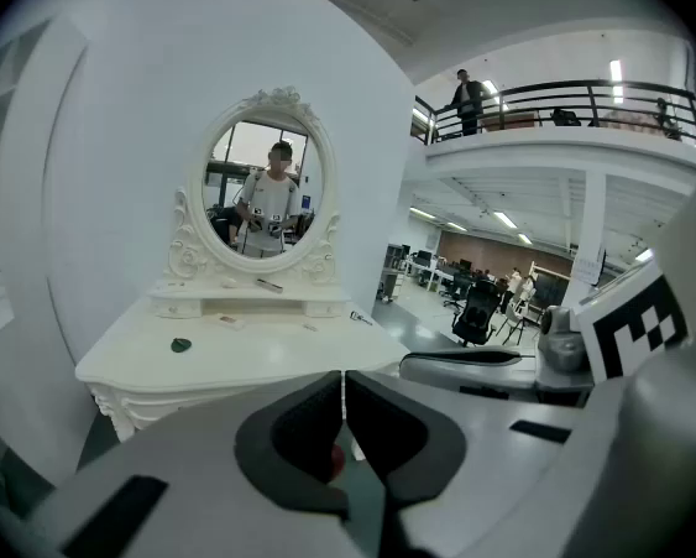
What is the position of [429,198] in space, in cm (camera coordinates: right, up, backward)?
(196.0, 192.6, -410.1)

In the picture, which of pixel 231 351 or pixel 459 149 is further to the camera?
pixel 459 149

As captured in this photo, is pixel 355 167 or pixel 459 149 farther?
pixel 459 149

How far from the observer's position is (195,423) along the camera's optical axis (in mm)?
45

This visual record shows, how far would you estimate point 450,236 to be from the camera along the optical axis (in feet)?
16.354

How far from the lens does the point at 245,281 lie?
666 mm

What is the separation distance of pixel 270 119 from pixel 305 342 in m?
0.799

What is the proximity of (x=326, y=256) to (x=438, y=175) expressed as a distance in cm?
301.8

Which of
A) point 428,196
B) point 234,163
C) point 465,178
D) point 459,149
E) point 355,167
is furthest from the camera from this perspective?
point 428,196

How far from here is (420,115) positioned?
2.547 m

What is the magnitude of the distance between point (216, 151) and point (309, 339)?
0.730 m

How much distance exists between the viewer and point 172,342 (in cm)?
37.0

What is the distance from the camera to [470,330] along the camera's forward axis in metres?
2.483

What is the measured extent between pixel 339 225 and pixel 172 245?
2.147 feet

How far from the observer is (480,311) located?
8.226 feet

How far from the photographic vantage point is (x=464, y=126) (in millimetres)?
2261

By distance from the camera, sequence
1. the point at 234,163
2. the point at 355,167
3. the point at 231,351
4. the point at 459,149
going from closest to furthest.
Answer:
1. the point at 231,351
2. the point at 234,163
3. the point at 355,167
4. the point at 459,149

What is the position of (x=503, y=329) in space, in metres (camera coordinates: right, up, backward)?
(3.487, -1.117, -3.428)

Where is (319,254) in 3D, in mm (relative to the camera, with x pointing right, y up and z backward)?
(-120, 105, -776)

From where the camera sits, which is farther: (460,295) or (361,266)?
(460,295)

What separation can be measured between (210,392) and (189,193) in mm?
610

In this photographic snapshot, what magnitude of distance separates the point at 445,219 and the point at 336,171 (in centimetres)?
452.4

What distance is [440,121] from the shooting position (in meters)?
2.590
